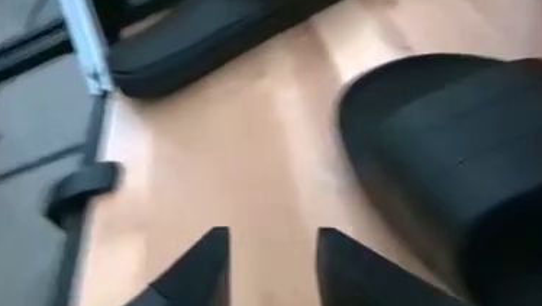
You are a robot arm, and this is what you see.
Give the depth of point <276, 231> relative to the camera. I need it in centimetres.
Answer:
24.6
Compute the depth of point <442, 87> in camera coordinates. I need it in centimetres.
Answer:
21.3
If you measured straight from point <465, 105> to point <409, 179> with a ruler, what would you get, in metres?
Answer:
0.037
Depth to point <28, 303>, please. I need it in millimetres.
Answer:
1435
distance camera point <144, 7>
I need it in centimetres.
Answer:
47.8
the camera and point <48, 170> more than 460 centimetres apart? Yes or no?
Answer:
no
